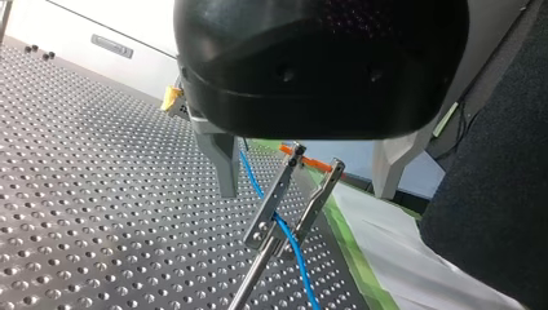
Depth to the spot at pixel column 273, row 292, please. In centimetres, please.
37.2
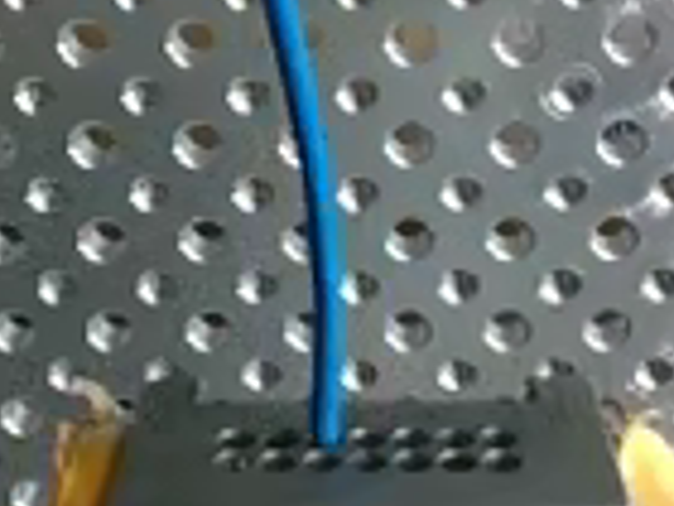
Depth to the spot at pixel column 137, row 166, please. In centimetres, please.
27.8
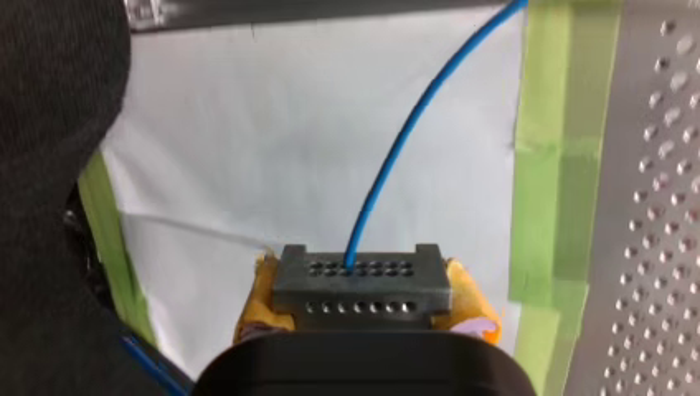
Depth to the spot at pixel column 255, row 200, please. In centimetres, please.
42.5
